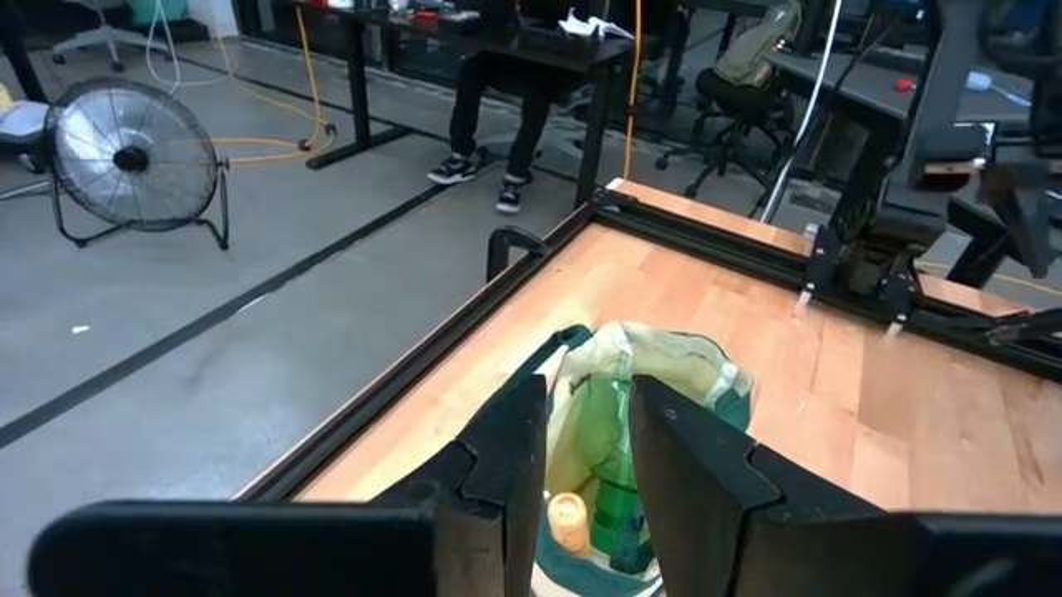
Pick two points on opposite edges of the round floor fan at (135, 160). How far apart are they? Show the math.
True span: about 53.9 cm
Edges: (134, 229), (137, 83)
Apparent span = sqrt((137 - 134)^2 + (229 - 83)^2) = 146 px
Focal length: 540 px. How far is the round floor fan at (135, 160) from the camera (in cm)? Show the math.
Depth = focal length * true span / apparent span = 540 * 53.9 / 146 = 199.4 cm
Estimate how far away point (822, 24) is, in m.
1.179
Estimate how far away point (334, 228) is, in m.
2.392
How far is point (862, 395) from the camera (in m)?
0.570
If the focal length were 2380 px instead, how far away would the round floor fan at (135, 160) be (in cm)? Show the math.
Depth = focal length * true span / apparent span = 2380 * 53.9 / 146 = 878.6 cm
